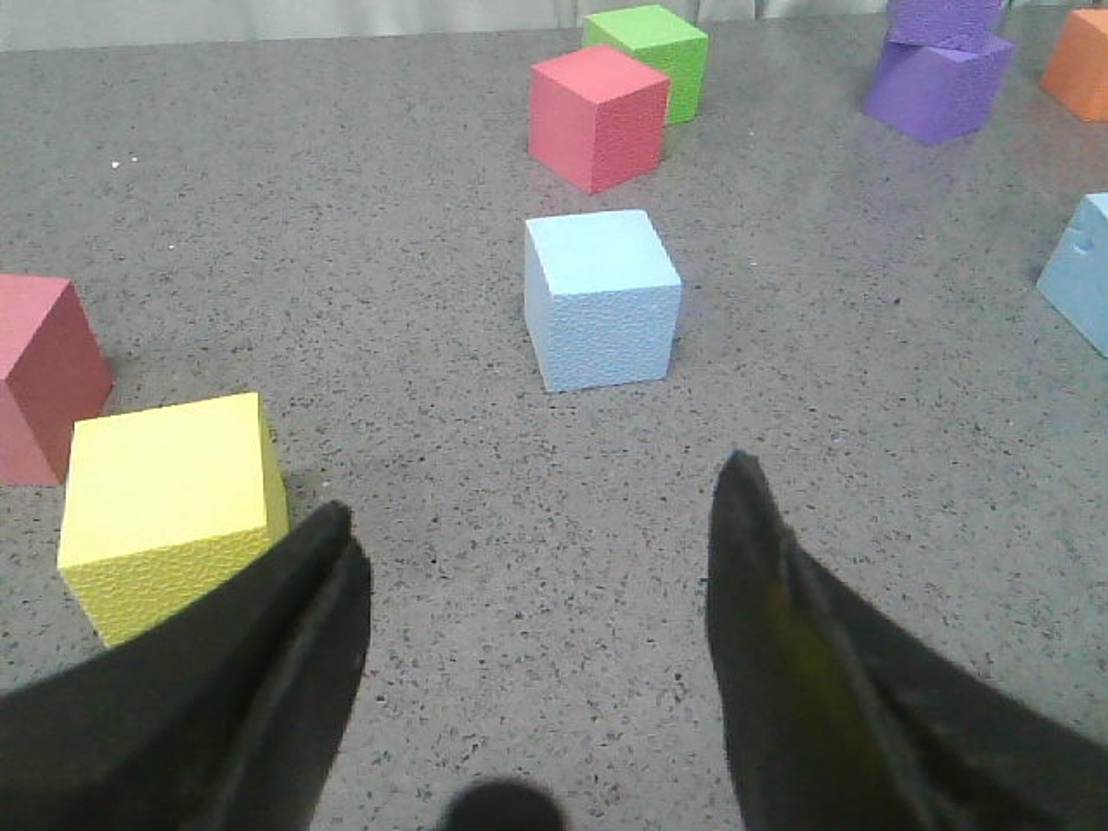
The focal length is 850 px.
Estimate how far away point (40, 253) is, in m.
0.462
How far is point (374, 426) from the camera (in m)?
0.380
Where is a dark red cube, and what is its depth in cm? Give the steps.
Location: (45, 374)
Opposite edges: (56, 277), (56, 483)
Size in the image = 483 - 277 = 206 px
True size ~ 8.3 cm
Depth = focal length * true size / size in the image = 850 * 8.3 / 206 = 34.2 cm
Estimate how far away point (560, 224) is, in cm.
39.9
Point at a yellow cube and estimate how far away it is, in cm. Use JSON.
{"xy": [168, 506], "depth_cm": 27.1}
